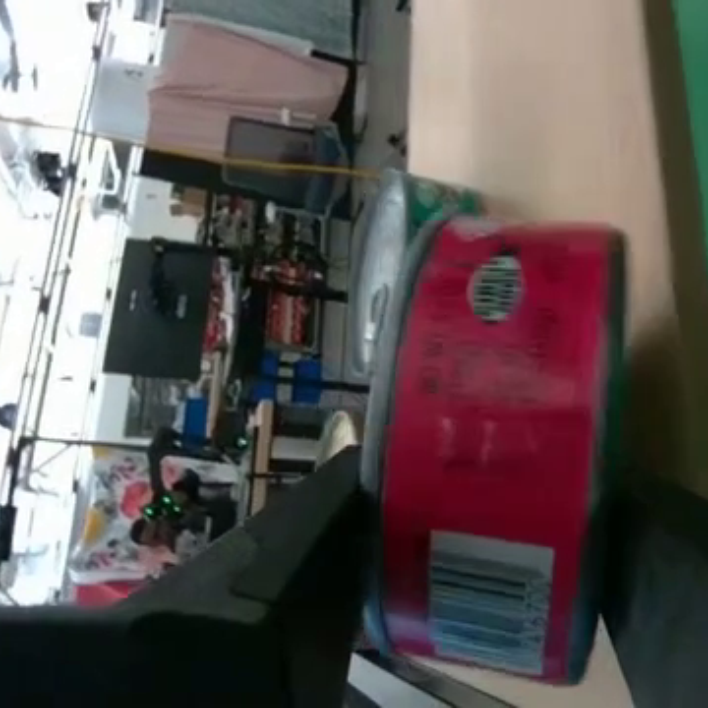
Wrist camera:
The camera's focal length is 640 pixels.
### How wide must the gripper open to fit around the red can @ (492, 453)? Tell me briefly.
Somewhere near 3.3 centimetres.

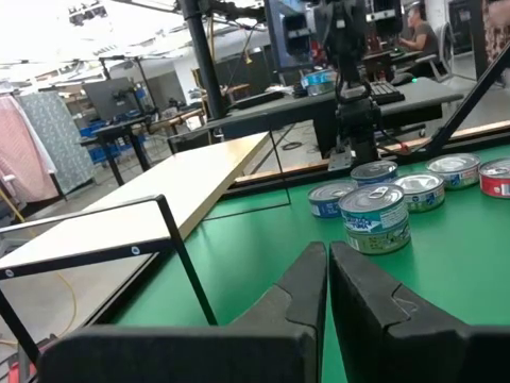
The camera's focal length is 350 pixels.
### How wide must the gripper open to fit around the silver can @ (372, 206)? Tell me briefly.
Somewhere near 7.6 centimetres.

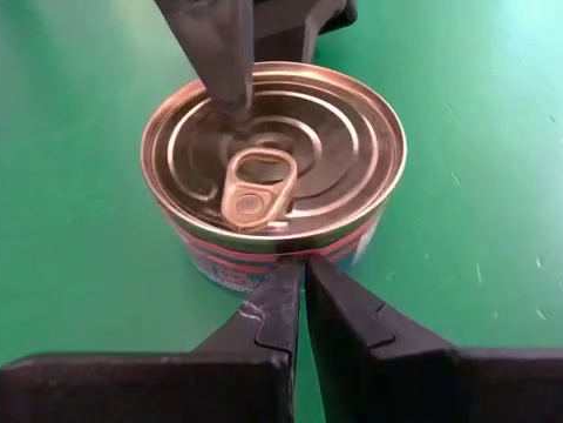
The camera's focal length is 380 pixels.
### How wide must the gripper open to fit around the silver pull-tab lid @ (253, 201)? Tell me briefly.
Somewhere near 2.0 centimetres.

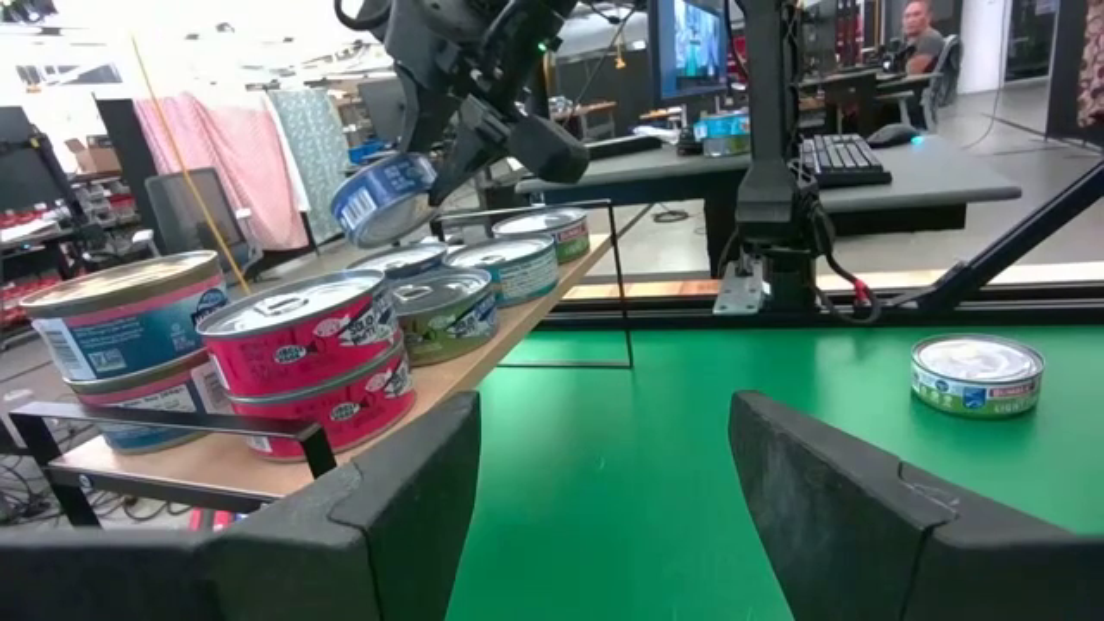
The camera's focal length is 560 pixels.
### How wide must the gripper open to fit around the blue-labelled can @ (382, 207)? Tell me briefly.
Somewhere near 5.3 centimetres.

